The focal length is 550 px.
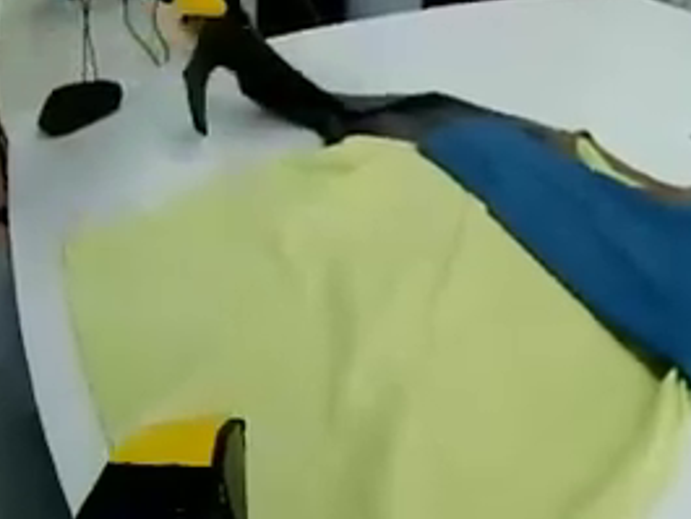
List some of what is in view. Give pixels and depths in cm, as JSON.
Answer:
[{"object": "blue panel", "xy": [627, 243], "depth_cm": 33.7}]

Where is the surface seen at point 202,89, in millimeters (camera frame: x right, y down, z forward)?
(-128, -134, 442)

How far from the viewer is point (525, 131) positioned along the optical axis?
45.8 cm

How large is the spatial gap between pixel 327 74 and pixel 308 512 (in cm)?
47.1

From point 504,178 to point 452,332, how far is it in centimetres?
16.0

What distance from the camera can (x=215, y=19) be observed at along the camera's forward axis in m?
0.413

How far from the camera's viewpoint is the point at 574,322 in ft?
0.963

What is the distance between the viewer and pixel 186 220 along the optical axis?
0.388m

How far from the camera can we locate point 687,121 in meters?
0.490

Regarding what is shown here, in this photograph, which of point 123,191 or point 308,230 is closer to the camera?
point 308,230

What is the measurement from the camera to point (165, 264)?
355 millimetres

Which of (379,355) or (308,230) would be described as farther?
(308,230)

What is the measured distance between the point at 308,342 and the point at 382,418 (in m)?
0.062

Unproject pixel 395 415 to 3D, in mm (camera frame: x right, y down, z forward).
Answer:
(20, 75, 259)

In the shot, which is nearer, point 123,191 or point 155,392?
point 155,392

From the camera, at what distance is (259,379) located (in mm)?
284

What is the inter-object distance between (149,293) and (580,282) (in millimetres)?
268

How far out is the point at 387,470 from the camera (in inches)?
9.31
